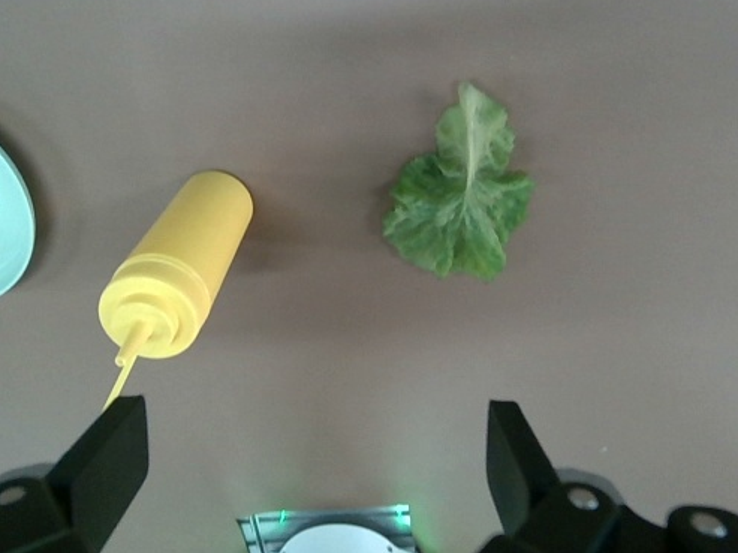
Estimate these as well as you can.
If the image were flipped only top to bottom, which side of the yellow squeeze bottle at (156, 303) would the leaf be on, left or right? Right
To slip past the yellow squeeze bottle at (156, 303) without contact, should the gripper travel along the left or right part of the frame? Right
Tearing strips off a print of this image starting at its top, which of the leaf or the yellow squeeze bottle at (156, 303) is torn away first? The leaf
